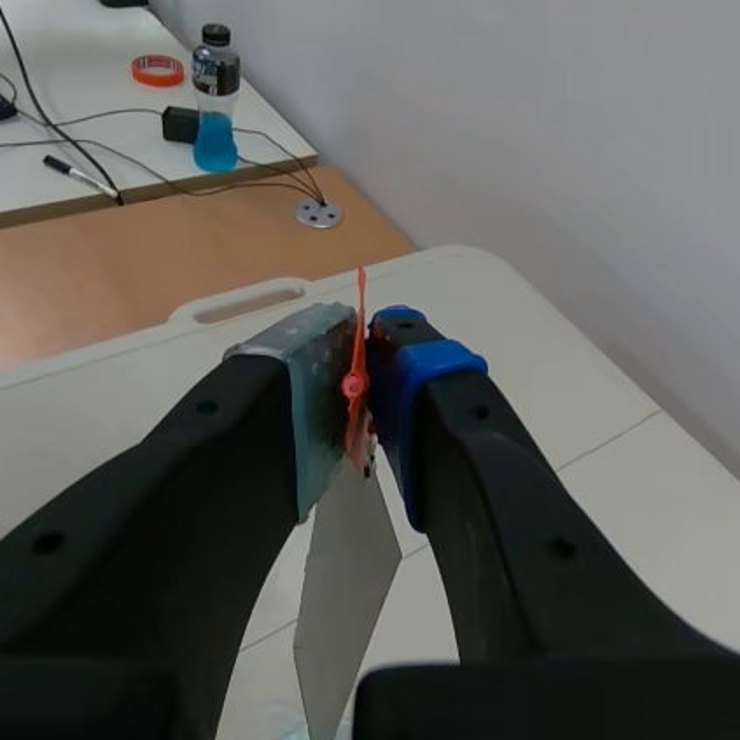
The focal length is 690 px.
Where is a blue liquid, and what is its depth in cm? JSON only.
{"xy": [216, 149], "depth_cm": 108.5}
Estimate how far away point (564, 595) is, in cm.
6.0
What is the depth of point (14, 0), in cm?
135.2
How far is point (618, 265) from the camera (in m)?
0.778
